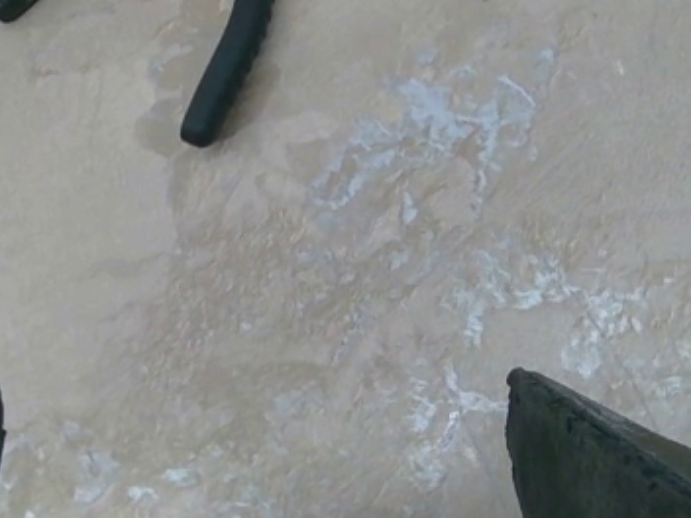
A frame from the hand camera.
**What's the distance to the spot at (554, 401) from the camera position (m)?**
0.129 meters

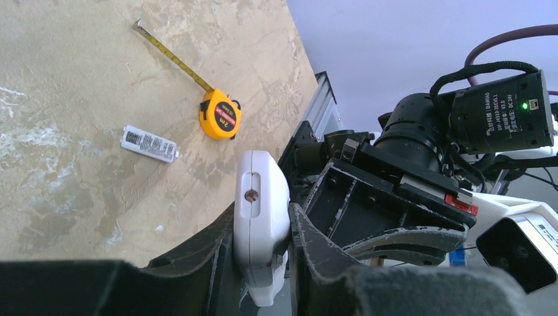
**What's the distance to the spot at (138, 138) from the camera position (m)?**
0.285 meters

